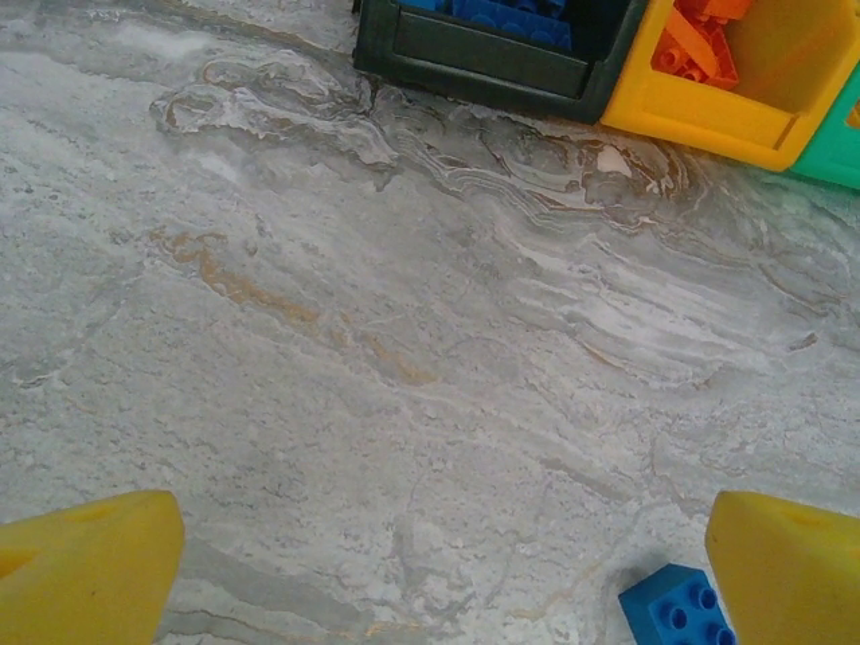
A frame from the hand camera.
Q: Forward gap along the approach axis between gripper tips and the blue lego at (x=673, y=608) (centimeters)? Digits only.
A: 6.9
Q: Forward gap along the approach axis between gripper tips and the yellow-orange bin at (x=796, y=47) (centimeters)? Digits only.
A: 25.1
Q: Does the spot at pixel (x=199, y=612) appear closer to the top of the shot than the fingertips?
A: no
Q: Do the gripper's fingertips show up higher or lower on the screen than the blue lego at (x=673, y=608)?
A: higher
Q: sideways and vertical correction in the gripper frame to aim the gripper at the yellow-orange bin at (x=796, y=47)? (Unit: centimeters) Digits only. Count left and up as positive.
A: [-18.9, 8.5]
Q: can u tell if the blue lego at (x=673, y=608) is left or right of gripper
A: right
